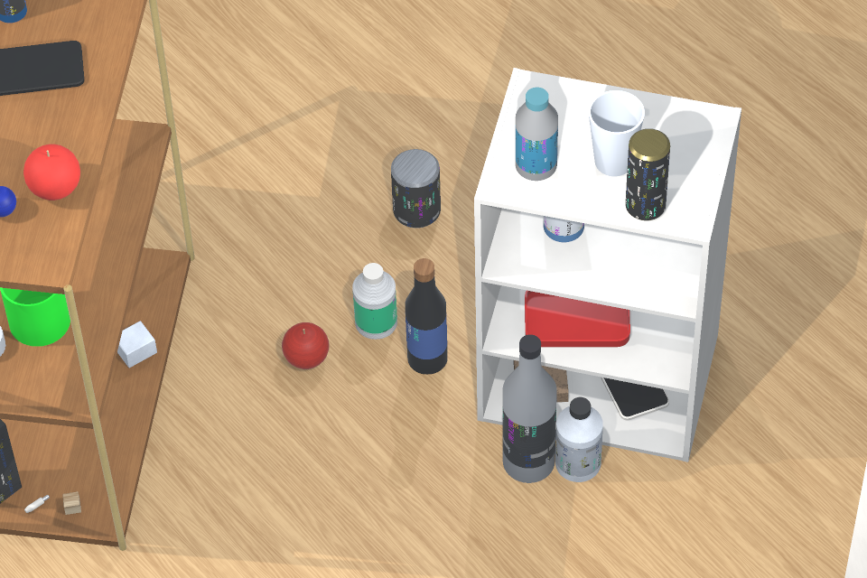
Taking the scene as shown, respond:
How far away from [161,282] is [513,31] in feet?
2.426

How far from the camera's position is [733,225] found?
4434 millimetres

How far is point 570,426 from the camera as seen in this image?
408.1 centimetres

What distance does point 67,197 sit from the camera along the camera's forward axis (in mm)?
3688

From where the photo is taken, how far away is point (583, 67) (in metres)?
4.623

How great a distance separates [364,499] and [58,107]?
2.530 ft

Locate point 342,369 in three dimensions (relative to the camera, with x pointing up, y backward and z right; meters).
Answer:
(-0.120, -4.293, -0.135)

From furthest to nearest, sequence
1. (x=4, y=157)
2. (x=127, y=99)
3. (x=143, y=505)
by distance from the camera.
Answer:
(x=127, y=99) > (x=143, y=505) > (x=4, y=157)

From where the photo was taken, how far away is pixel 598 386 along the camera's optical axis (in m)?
4.256

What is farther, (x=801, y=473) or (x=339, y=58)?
(x=339, y=58)

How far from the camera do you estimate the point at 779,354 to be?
429.3 centimetres

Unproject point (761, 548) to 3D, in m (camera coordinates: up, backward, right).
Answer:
(-0.369, -4.100, 0.466)

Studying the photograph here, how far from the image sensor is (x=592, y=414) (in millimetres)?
4087

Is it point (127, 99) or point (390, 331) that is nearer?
point (390, 331)

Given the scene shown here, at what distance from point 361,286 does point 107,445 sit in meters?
0.438

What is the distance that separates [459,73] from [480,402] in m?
0.665

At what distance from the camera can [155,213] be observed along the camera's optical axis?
447.0 cm

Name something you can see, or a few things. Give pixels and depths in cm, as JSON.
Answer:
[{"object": "can", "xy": [647, 174], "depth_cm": 368.9}, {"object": "block", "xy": [136, 344], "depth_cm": 426.5}]
